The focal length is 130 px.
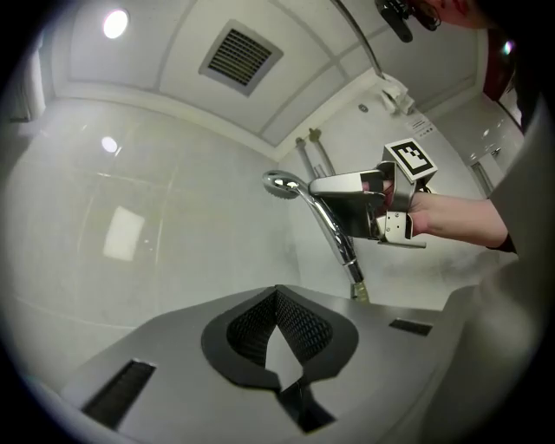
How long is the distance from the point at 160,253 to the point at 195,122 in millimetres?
617

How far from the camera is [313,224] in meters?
0.592

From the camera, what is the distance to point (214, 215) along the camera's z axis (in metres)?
0.430

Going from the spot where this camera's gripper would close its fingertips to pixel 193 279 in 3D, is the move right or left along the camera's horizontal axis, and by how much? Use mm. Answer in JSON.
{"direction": "left", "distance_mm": 233}

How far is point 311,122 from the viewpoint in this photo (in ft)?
2.054

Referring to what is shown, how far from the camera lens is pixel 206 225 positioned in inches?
15.71

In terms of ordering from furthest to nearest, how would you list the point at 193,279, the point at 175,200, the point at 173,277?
the point at 175,200
the point at 193,279
the point at 173,277

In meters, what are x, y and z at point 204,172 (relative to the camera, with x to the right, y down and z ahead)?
(-0.276, -0.190, 0.460)

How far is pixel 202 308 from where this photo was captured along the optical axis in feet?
0.227

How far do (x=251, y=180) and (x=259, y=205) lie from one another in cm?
13.8

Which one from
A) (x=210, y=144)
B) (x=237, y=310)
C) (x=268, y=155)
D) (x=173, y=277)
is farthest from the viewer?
(x=268, y=155)

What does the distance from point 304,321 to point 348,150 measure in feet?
2.126

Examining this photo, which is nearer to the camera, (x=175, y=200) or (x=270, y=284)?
(x=175, y=200)

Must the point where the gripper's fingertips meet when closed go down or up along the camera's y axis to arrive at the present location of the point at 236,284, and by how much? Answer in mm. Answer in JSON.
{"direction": "down", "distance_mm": 154}

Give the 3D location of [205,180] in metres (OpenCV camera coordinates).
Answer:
(-0.262, -0.151, 0.450)

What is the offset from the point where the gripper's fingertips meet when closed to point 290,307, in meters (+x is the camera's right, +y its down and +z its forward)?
(0.004, 0.009, -0.027)

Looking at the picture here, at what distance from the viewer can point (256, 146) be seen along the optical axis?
2.395ft

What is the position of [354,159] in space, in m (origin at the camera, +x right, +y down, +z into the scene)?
(0.337, -0.257, 0.474)

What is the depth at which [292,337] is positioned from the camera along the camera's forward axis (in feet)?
0.250

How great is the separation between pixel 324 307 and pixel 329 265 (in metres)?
0.488

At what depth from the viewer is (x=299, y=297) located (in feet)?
0.288

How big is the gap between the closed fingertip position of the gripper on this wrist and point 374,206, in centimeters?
16.3

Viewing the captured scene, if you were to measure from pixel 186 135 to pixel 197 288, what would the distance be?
1.984ft

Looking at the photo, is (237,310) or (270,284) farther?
(270,284)

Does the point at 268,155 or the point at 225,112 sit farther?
the point at 268,155

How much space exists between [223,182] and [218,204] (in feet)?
0.351

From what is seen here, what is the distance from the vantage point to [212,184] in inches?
18.44
